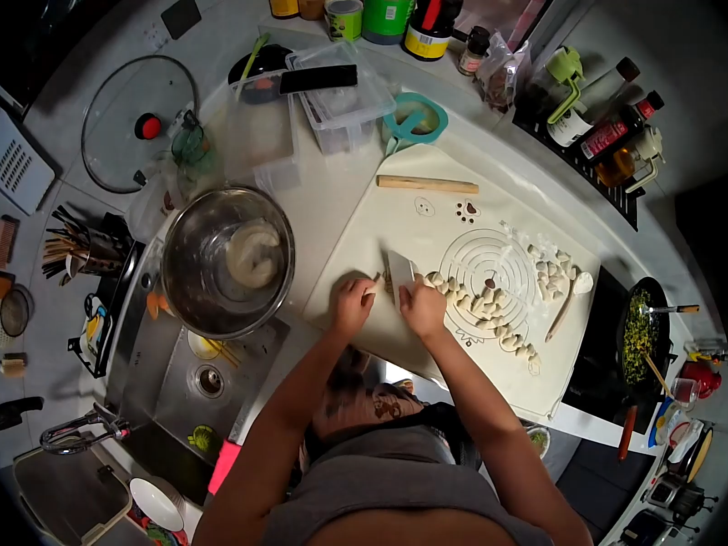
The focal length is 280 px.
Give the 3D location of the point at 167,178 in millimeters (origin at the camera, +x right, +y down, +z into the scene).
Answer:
(-429, -205, 472)

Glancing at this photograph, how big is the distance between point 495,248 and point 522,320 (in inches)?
7.44

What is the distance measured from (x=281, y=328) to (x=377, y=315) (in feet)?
0.691

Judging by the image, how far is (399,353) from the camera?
1.888 feet

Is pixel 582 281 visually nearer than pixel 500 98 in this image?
No

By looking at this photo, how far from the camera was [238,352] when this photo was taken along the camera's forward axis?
750 millimetres

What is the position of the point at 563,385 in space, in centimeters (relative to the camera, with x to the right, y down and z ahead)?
(53.4, 30.3, 56.7)

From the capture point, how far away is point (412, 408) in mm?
469

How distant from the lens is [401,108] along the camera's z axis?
1.900 ft

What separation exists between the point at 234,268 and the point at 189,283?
0.120 m

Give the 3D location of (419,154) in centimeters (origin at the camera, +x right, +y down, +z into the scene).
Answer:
(13.1, -28.2, 61.7)

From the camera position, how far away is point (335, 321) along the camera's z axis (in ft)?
1.711

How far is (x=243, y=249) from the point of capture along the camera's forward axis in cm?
53.6

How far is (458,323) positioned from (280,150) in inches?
23.74

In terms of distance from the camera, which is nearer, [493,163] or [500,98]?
[500,98]

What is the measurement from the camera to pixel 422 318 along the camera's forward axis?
1.499 feet

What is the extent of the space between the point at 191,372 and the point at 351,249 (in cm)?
65.6

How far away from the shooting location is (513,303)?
1.970 ft

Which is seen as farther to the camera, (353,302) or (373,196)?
(373,196)

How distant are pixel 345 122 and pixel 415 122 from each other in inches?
7.31

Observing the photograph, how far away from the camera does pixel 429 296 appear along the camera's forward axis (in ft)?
1.502
